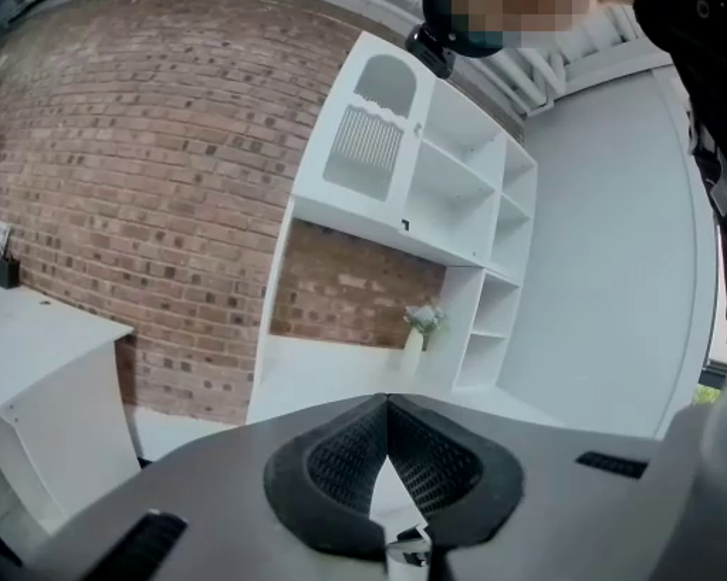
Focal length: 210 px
what is distance of the spot at (452, 226) to the camera
Options: 605 mm | 922 mm | 2148 mm | 1407 mm
922 mm
Of the two, the spot at (193, 333) and the spot at (574, 264), which one is farther back?
Options: the spot at (193, 333) | the spot at (574, 264)
the spot at (574, 264)
Estimate the camera's range to the spot at (243, 414).
Options: 790 mm | 387 mm
790 mm
What's the distance to the spot at (236, 408) from the camera position?
Options: 779 mm | 454 mm | 1337 mm
779 mm
Depth of the spot at (303, 139) from the viewer?
Options: 732 mm | 511 mm
732 mm
how far away is the spot at (277, 196) from the camera in this shot
Options: 399 mm | 740 mm
740 mm
